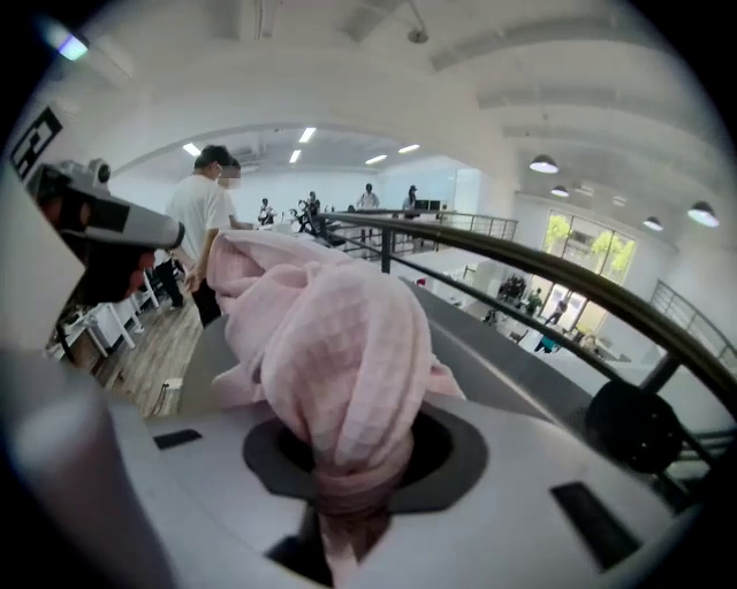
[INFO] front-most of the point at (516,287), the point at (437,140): the point at (437,140)
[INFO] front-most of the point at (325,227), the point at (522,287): the point at (325,227)
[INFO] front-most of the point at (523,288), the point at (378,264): the point at (378,264)
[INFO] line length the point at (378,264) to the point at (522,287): 20 feet
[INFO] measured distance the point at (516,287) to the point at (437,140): 20 feet
